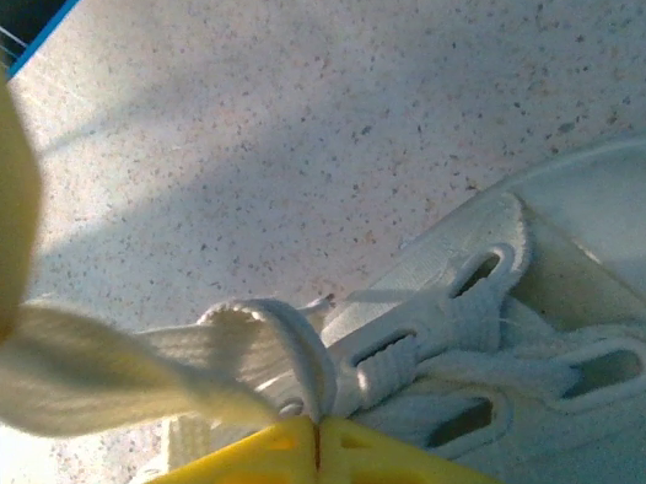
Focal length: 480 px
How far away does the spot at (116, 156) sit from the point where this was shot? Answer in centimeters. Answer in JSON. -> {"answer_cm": 34.0}
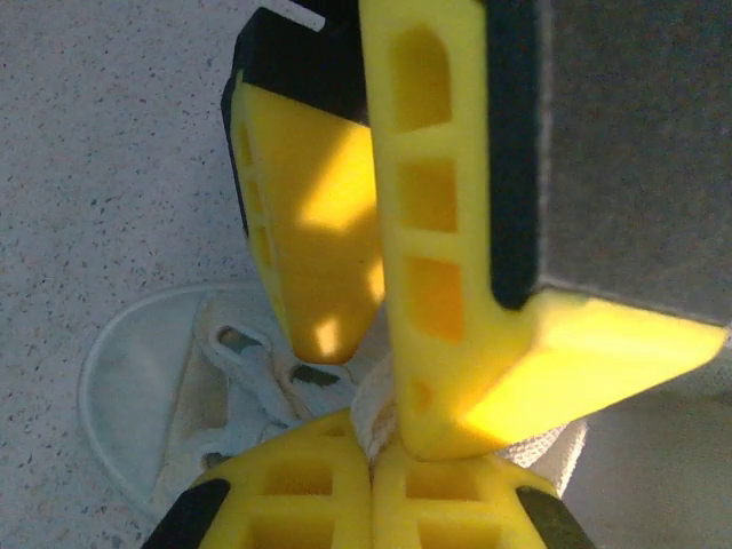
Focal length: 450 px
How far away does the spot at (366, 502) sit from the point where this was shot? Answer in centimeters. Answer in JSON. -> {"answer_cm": 6.1}
